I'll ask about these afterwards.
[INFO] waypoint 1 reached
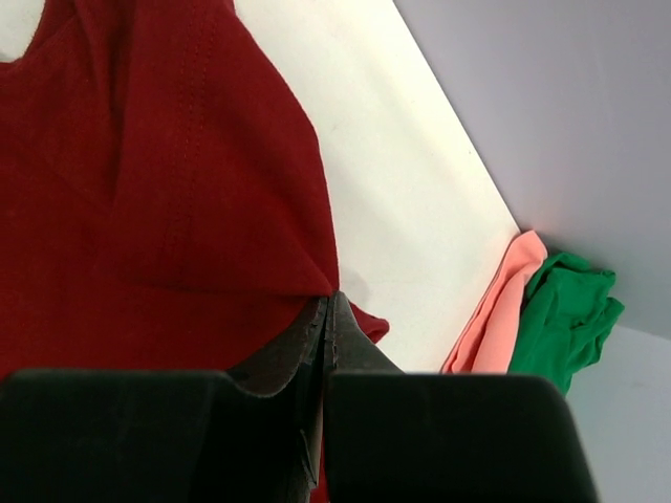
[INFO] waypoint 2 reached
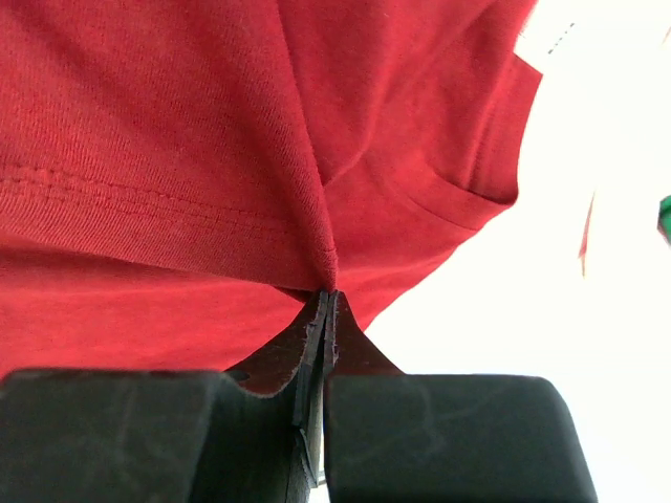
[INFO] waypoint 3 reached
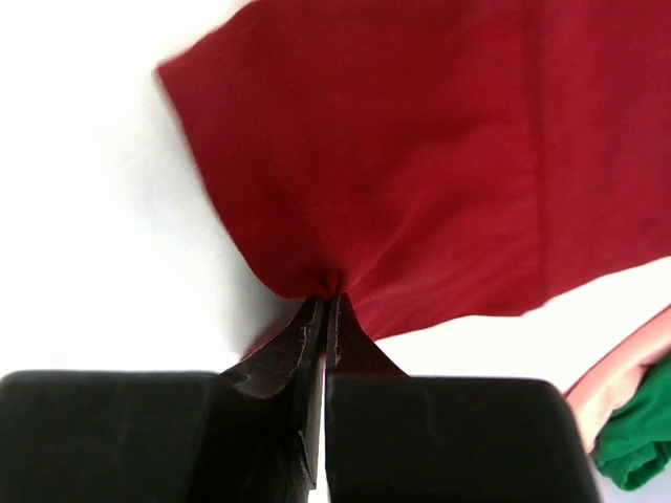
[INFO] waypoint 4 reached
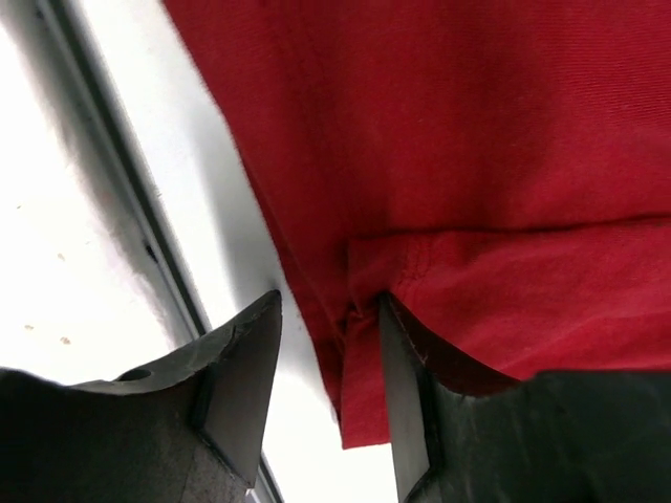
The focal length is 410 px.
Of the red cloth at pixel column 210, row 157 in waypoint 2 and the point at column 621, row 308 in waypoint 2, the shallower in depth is the red cloth at pixel column 210, row 157 in waypoint 2.
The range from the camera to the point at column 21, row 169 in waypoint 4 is 4.2 inches.
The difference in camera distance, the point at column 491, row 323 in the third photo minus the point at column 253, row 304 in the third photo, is 3.3 inches.
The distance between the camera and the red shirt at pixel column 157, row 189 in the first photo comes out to 6.1 inches.
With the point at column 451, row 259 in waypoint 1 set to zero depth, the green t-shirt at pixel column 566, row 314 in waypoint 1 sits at 2.7 inches.
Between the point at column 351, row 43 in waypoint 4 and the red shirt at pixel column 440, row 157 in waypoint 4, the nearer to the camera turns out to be the point at column 351, row 43 in waypoint 4.
